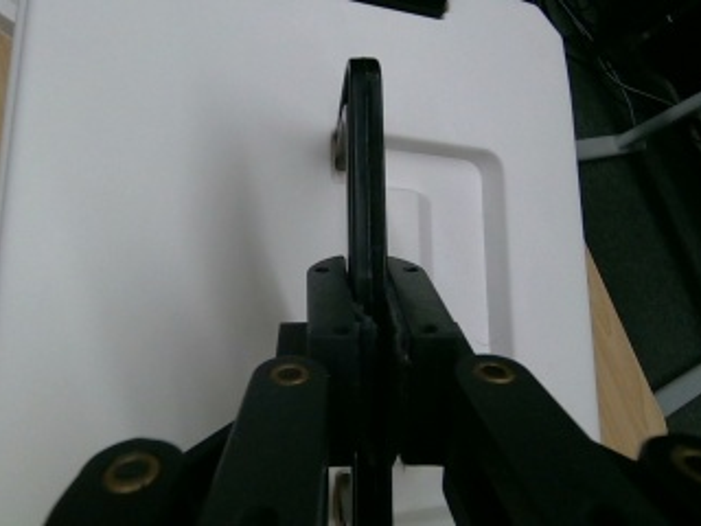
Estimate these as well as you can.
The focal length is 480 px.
**Question:** Please tell me the depth of pixel (623, 136) as seen from the camera.
a. 5.3 feet b. 9.6 feet
**Answer:** a.

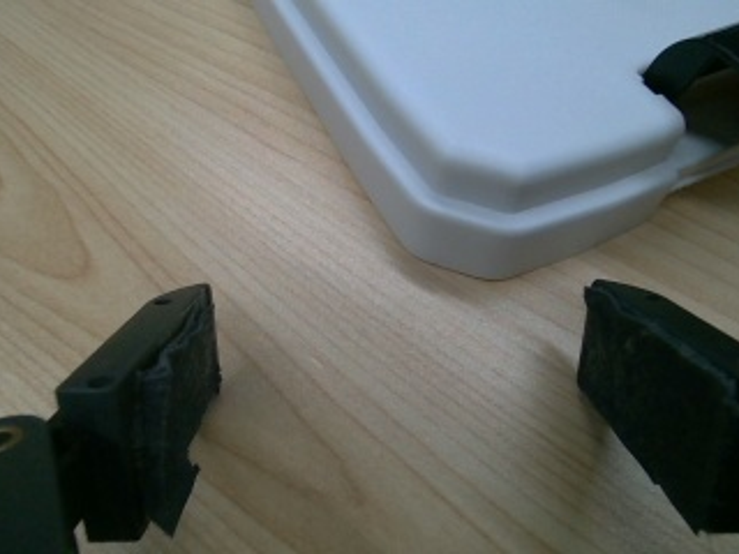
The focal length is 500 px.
**Question:** Please tell me the depth of pixel (24, 446) as seen from the camera.
**Answer:** 0.2 feet

